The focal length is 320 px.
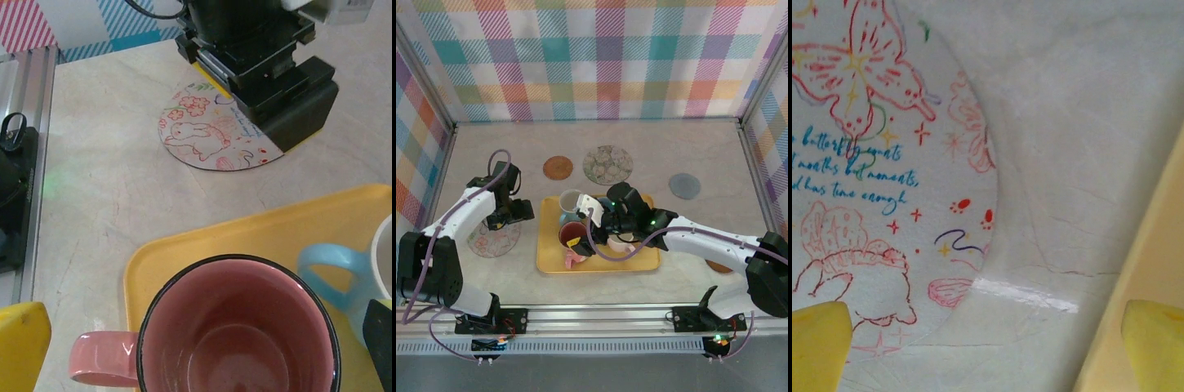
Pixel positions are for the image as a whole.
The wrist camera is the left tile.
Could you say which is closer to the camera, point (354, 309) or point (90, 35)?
point (354, 309)

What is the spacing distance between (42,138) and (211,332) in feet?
1.061

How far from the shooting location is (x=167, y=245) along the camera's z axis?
296 millimetres

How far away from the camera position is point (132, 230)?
318 millimetres

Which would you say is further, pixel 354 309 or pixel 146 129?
pixel 146 129

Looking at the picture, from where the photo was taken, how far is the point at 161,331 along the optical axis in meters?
0.161

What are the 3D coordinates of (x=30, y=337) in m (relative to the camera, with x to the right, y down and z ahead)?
(-0.043, 0.037, 0.084)

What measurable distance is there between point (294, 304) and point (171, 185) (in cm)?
21.1

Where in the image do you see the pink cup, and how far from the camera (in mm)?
(238, 322), 240 mm

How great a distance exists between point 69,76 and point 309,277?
0.454 meters

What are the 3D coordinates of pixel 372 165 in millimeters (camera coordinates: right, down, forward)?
(183, -32, 328)

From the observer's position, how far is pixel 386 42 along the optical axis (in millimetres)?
444

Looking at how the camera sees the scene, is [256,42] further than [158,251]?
No

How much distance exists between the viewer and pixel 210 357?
23.6 cm

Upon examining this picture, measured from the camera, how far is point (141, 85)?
1.490ft

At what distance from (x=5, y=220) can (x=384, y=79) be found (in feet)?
1.550

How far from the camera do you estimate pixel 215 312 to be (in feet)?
0.711

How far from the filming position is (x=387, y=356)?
0.265 feet
